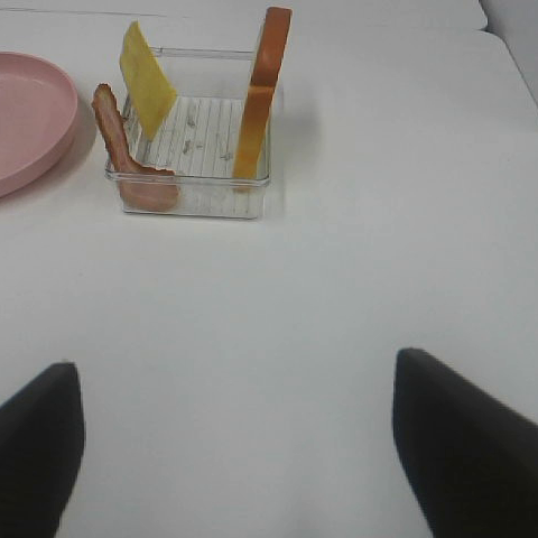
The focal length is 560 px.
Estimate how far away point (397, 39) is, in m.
0.658
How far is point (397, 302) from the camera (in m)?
0.422
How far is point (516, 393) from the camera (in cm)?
37.6
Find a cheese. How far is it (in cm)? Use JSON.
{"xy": [151, 90], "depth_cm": 54.0}
